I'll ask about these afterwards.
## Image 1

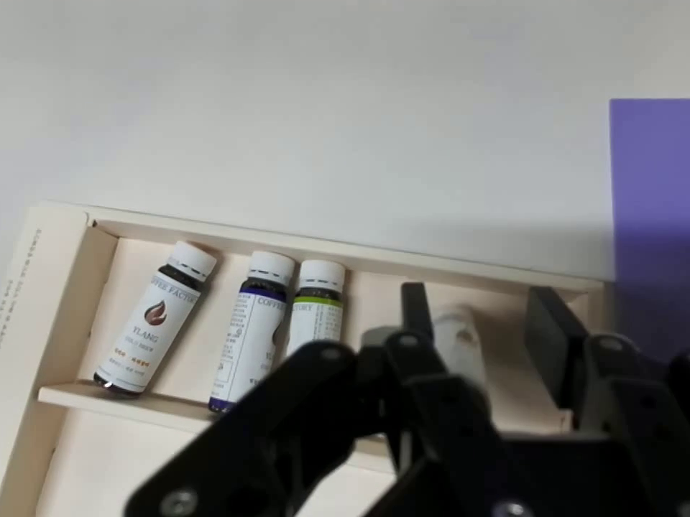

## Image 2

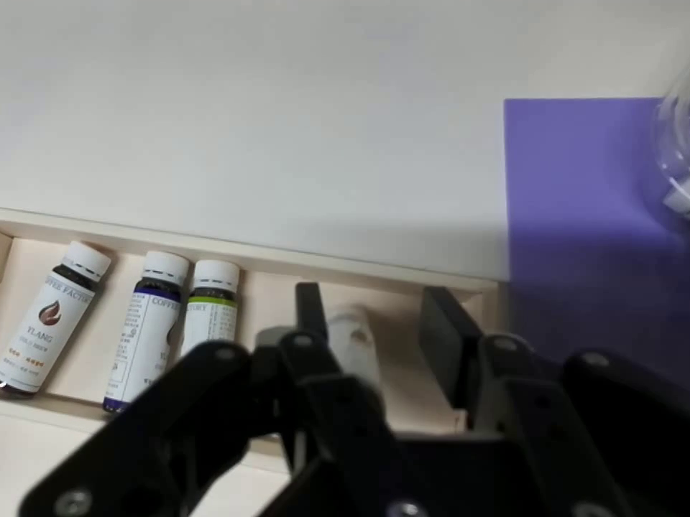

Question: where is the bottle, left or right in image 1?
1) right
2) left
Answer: 2

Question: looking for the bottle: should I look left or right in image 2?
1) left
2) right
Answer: 1

